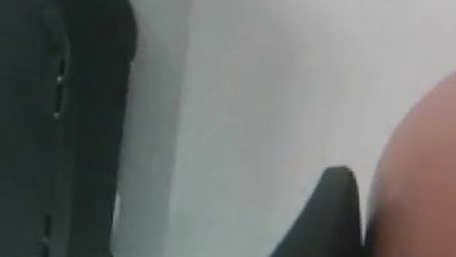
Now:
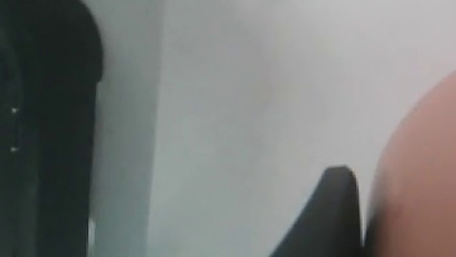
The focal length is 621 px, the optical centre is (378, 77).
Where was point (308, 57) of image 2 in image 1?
[327, 40]
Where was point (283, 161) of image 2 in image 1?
[300, 137]
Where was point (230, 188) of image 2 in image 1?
[250, 163]
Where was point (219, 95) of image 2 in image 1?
[242, 75]
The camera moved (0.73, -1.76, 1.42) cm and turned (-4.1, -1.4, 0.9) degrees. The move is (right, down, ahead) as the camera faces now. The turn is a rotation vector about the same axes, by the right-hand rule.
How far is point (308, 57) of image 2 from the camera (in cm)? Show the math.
Same point in image 1: (327, 40)
Lens distortion: small
Without the rotation = (327, 40) rotated by (4.1, 1.4, -0.9) degrees = (341, -4)
Shift in y = -4 − 57 = -61 px
Pixels from centre = -4 − 77 = -81 px
Depth = (focal length × move down − pixels from centre × move ahead) / shift = (621 × (-1.76) − (-81) × 1.42) / (-61) = (-1092.96 − (-115.02)) / (-61) = -977.94 / (-61) = 16.0 cm
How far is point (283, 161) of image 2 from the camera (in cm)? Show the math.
Same point in image 1: (300, 137)
Lens distortion: small
Without the rotation = (300, 137) rotated by (4.1, 1.4, -0.9) degrees = (316, 93)
Shift in y = 93 − 161 = -68 px
Pixels from centre = 93 − 77 = 16 px
Depth = (focal length × move down − pixels from centre × move ahead) / shift = (621 × (-1.76) − 16 × 1.42) / (-68) = (-1092.96 − 22.72) / (-68) = -1115.68 / (-68) = 16.4 cm
